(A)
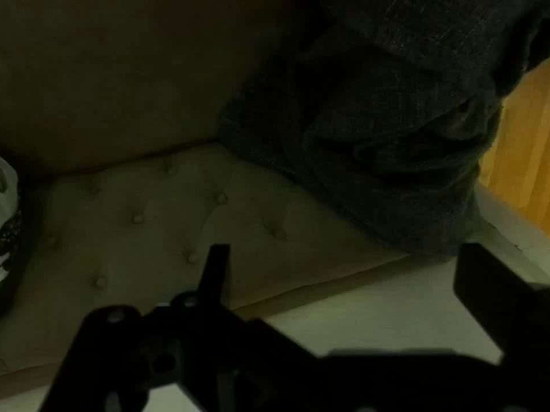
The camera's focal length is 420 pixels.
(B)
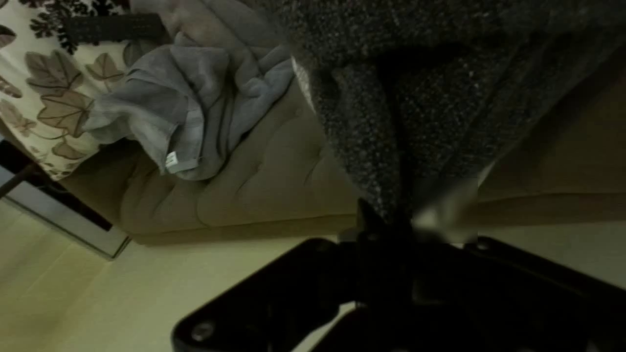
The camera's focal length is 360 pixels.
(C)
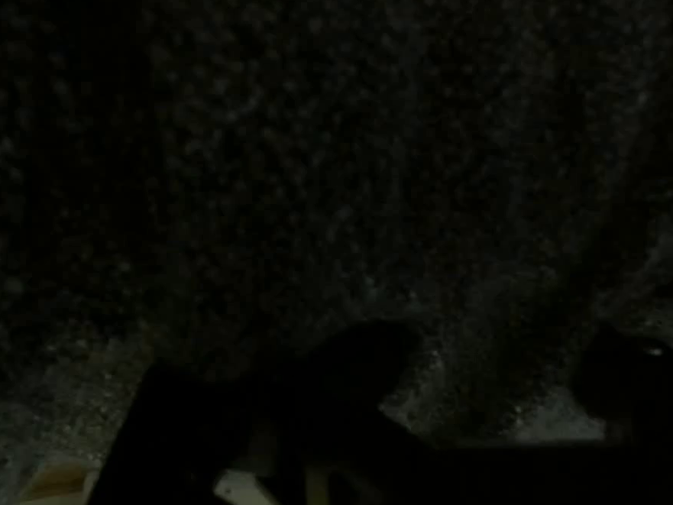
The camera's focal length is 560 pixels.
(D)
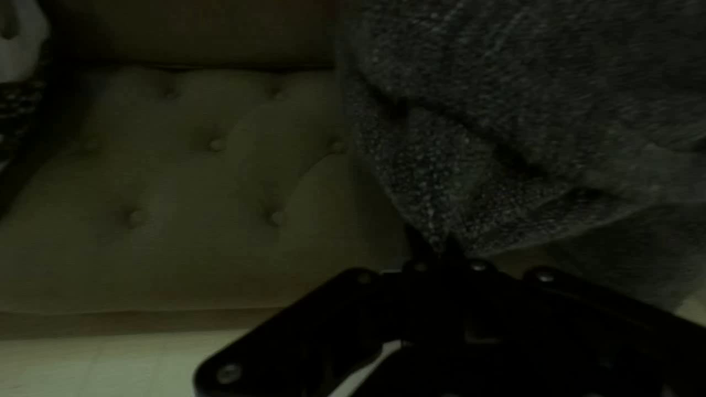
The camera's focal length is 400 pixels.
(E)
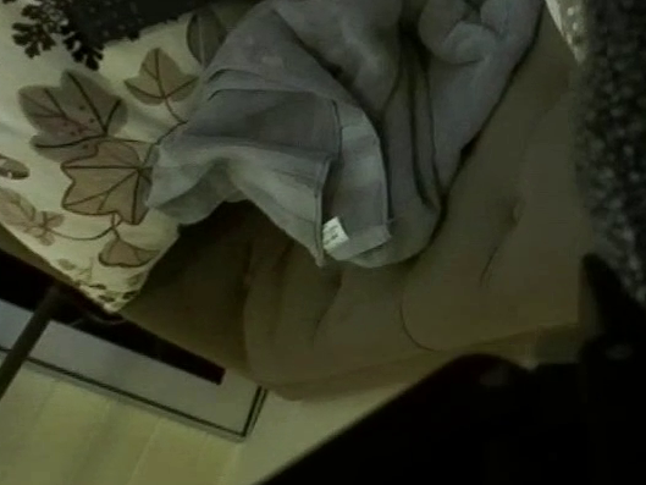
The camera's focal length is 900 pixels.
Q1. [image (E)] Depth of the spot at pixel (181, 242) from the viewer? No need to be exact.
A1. 112 centimeters

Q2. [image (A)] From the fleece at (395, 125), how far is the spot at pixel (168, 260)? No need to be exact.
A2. 42 centimeters

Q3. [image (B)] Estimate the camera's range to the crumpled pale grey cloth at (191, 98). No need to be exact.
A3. 71 centimeters

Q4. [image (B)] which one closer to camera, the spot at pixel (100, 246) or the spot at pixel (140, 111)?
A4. The spot at pixel (140, 111)

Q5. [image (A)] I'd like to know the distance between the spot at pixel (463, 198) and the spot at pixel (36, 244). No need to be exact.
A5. 73 centimeters

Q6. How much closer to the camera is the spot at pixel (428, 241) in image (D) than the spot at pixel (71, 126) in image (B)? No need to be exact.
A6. 61 centimeters

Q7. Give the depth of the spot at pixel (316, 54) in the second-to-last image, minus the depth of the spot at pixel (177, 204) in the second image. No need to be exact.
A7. -25 centimeters

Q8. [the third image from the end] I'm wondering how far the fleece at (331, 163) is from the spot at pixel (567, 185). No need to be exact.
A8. 5 centimeters

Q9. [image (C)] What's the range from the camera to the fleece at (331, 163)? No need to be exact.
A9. 9 centimeters

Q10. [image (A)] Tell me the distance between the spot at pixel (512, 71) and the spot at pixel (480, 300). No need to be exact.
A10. 53 centimeters

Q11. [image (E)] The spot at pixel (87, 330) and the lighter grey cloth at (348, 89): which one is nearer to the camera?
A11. The lighter grey cloth at (348, 89)

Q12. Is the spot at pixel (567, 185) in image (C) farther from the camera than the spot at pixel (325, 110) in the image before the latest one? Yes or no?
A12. No

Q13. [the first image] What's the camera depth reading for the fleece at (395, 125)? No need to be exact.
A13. 60 centimeters

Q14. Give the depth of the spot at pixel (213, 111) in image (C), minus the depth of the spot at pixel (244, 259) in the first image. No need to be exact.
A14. -63 centimeters

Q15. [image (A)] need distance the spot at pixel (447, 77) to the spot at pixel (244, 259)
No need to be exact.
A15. 41 centimeters

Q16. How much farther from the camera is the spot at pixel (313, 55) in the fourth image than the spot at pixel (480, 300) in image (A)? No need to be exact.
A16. 43 centimeters

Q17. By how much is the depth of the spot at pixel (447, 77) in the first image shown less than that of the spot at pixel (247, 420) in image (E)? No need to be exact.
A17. 92 centimeters

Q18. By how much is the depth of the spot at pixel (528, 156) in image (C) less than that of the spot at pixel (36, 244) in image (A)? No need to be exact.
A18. 62 centimeters

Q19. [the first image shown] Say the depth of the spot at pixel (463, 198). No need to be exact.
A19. 69 centimeters

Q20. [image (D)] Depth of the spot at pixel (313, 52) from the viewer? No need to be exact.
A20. 57 centimeters

